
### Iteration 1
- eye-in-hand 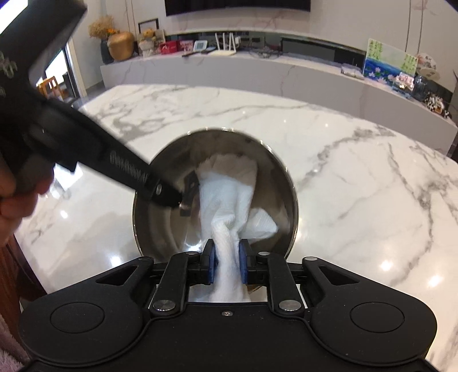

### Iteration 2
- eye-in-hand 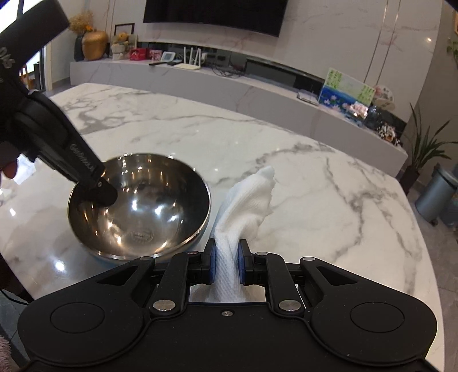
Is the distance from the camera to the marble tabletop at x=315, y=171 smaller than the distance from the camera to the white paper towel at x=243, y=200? No
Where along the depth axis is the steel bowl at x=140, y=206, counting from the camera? 21.4 cm
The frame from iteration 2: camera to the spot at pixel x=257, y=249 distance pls 23.7 cm
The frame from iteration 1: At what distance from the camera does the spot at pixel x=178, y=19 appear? 138.5 cm
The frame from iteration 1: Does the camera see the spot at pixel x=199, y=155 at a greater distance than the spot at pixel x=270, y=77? No
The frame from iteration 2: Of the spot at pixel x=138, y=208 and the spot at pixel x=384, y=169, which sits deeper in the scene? The spot at pixel x=384, y=169
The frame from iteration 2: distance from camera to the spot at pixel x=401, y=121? 117.5 cm
